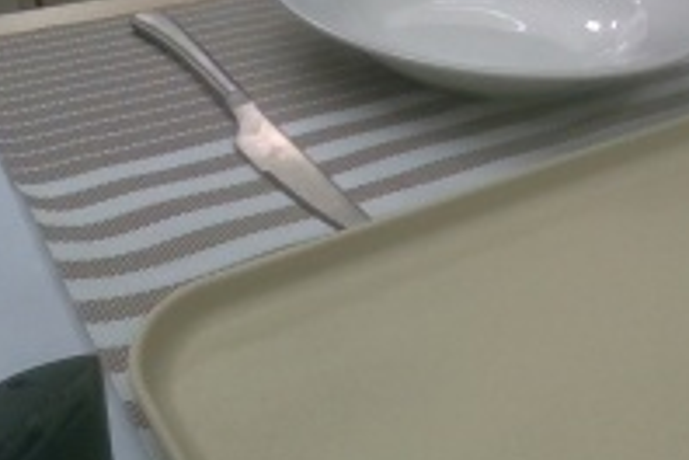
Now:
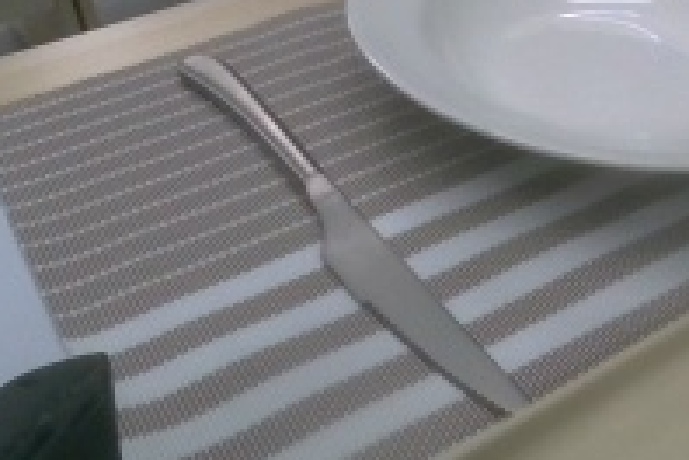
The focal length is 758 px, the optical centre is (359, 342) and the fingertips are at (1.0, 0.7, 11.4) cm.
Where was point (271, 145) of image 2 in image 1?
[203, 74]
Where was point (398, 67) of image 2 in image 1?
[305, 8]
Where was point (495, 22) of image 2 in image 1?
[394, 0]
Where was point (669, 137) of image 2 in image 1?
[524, 66]
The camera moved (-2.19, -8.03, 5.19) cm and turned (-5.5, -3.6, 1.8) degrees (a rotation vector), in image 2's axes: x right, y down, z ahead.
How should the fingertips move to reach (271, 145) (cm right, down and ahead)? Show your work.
Same point in image 1: (203, 74)
Lens distortion: small
Corrected for the turn = (203, 74) rotated by (5.5, 3.6, -1.8) degrees = (237, -3)
Disparity in y = -3 - 145 = -148 px
Pixels from centre = -3 - 342 = -345 px
Depth = (focal length * move down - pixels from centre * move ahead) / disparity = (758 * (-8.03) - (-345) * 5.19) / (-148) = (-6086.74 - (-1790.55)) / (-148) = -4296.19 / (-148) = 29.0 cm
Right of the camera = (x - centre x) * depth / focal length = (271 - 359) * 29.0 / 758 = -3.4 cm
Down from the camera = (y - centre y) * depth / focal length = (145 - 342) * 29.0 / 758 = -7.5 cm
From the fingertips = (right, down, depth) - fingertips = (-3.4, -7.5, 29.0) - (1.0, 0.7, 11.4) = (-4.4, -8.2, 17.6) cm
If I closed now, would that point be between the fingertips? no
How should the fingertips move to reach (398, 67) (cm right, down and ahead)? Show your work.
Same point in image 1: (305, 8)
Lens distortion: small
Corrected for the turn = (305, 8) rotated by (5.5, 3.6, -1.8) degrees = (339, -81)
Disparity in y = -81 - 67 = -148 px
Pixels from centre = -81 - 342 = -423 px
Depth = (focal length * move down - pixels from centre * move ahead) / disparity = (758 * (-8.03) - (-423) * 5.19) / (-148) = (-6086.74 - (-2195.37)) / (-148) = -3891.37 / (-148) = 26.3 cm
Right of the camera = (x - centre x) * depth / focal length = (398 - 359) * 26.3 / 758 = 1.4 cm
Down from the camera = (y - centre y) * depth / focal length = (67 - 342) * 26.3 / 758 = -9.5 cm
From the fingertips = (right, down, depth) - fingertips = (1.4, -9.5, 26.3) - (1.0, 0.7, 11.4) = (0.4, -10.2, 14.9) cm
If I closed now, would that point be between the fingertips? no
